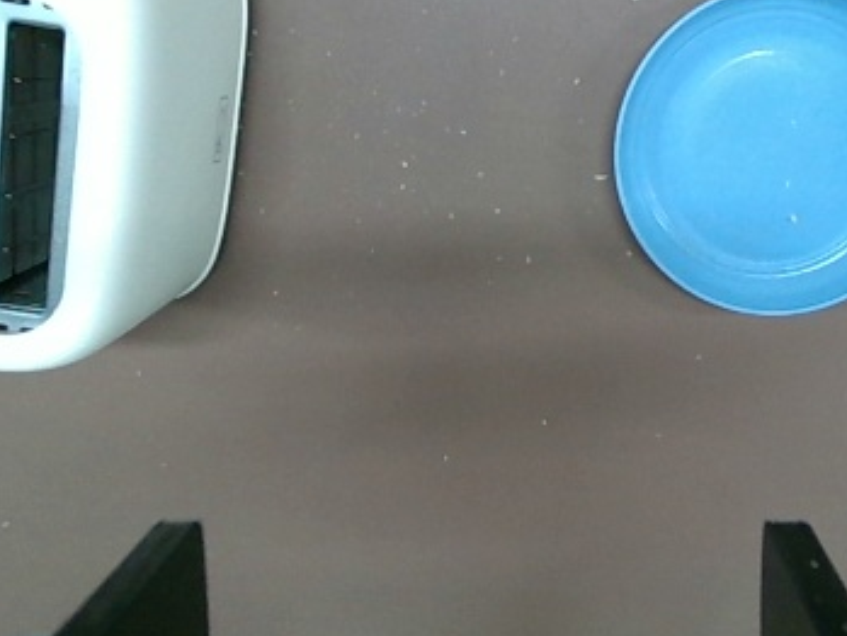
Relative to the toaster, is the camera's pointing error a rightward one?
yes
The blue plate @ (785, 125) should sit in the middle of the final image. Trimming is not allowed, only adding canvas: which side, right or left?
right
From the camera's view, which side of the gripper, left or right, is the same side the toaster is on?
left
